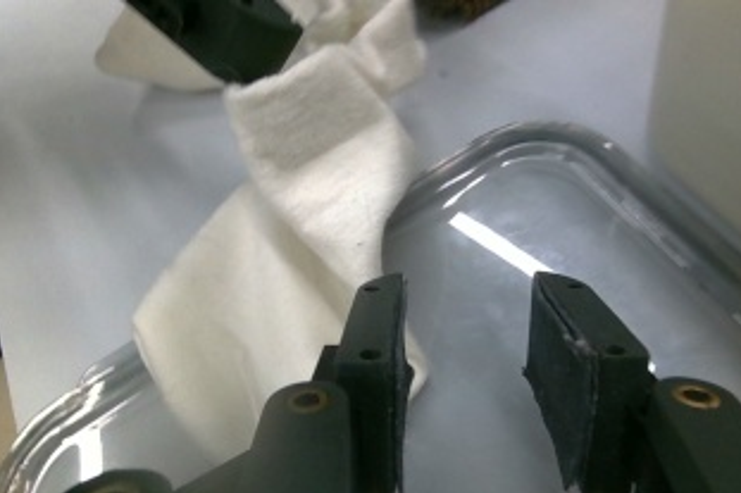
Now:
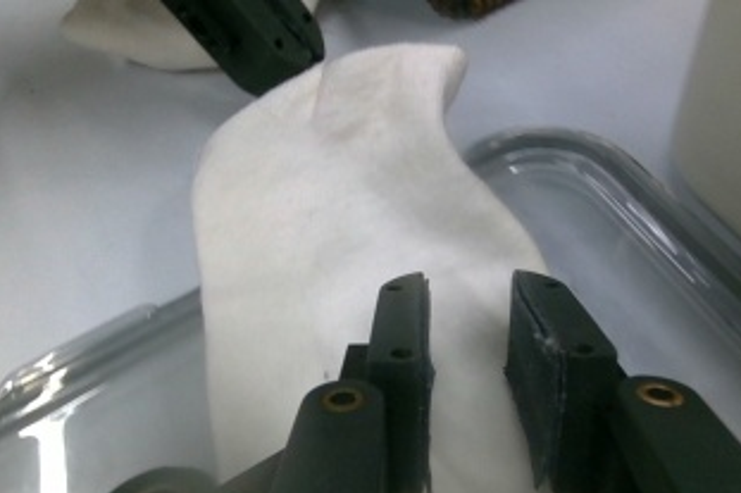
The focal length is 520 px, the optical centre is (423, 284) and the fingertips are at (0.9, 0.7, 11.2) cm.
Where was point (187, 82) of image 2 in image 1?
[206, 103]
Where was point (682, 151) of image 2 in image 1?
[658, 137]
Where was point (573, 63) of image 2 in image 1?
[557, 58]
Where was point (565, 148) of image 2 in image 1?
[554, 140]
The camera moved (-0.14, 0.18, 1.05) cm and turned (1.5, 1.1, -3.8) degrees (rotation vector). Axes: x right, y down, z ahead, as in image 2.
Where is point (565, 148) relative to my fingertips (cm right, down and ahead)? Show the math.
Match in image 1: (554, 140)
Lens distortion: small, but the shift is too small to rely on once the turn is undone
Estimated depth: about 14.2 cm
Right of the camera = (x - centre x) * depth / focal length = (565 - 423) * 14.2 / 520 = 3.9 cm
Down from the camera = (y - centre y) * depth / focal length = (148 - 284) * 14.2 / 520 = -3.7 cm
From the fingertips = (right, down, depth) - fingertips = (3.9, -3.7, 14.2) - (0.9, 0.7, 11.2) = (3.0, -4.4, 3.0) cm
Between the fingers? no
